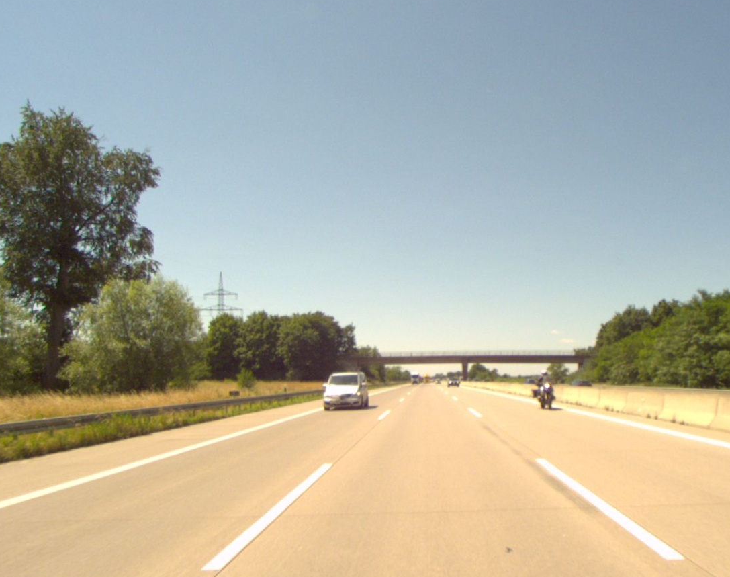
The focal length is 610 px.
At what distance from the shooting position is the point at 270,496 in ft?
28.0

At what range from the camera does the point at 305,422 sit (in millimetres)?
22849

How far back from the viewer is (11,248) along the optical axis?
46.1m

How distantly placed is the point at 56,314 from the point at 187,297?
518 inches

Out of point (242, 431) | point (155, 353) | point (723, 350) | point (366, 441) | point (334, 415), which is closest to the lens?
point (366, 441)

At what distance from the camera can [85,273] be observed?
5349cm

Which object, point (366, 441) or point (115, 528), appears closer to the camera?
point (115, 528)

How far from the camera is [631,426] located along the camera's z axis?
53.8ft

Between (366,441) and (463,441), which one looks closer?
(463,441)

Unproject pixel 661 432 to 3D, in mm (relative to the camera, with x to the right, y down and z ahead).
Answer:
(7743, 3731, 14800)

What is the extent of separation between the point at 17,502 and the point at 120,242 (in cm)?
4618

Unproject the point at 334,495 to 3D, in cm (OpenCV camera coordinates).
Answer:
(-40, 296, 841)

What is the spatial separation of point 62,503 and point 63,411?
36.1 feet

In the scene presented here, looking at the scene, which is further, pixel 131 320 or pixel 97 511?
pixel 131 320

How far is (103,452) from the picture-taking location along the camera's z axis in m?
15.2

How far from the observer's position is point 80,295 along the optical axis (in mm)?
50977

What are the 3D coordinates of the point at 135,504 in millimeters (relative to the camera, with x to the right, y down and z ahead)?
(-3098, 3004, 8356)

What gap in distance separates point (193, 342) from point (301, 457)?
3030 centimetres

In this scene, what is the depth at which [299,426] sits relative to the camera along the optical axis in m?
20.8

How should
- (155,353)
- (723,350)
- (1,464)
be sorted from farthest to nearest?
(723,350), (155,353), (1,464)

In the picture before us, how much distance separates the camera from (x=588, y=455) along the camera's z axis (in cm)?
1127

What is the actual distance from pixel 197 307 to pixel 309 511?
37388 millimetres

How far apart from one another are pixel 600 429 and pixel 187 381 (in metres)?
35.2
